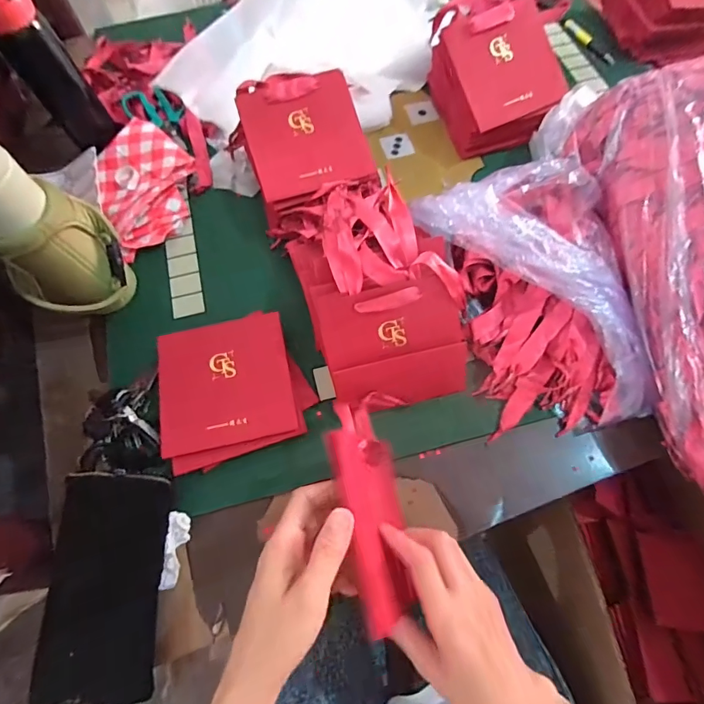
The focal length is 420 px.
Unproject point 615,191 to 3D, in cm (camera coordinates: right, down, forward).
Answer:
(29.2, -17.7, 46.9)

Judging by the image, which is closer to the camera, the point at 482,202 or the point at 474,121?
the point at 482,202

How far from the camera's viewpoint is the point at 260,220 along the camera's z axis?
0.58m

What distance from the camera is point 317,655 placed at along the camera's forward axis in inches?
17.60

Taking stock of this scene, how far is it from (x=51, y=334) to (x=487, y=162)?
0.62 metres

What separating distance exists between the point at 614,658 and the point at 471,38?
741mm

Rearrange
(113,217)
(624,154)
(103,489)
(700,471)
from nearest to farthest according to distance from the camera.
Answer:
1. (700,471)
2. (103,489)
3. (624,154)
4. (113,217)

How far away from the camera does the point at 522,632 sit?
19.51 inches

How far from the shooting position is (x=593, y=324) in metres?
0.43

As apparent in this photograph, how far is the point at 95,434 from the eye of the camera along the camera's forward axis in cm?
45.8

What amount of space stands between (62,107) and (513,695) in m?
0.79

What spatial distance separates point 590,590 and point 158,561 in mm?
459

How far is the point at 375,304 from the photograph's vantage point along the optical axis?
41.1 cm

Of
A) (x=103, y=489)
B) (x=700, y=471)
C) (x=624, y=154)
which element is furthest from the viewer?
(x=624, y=154)

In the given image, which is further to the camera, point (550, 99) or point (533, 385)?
point (550, 99)

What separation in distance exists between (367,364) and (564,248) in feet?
0.77

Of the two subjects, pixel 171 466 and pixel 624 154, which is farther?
pixel 624 154

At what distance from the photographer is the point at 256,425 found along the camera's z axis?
1.463 ft

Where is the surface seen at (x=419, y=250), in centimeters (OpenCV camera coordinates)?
(7.0, -10.5, 43.7)

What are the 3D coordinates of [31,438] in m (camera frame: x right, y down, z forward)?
(-0.370, 0.100, 0.489)

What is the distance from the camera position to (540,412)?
1.487 feet

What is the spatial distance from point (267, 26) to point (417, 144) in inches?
11.30

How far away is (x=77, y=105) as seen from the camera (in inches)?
22.00
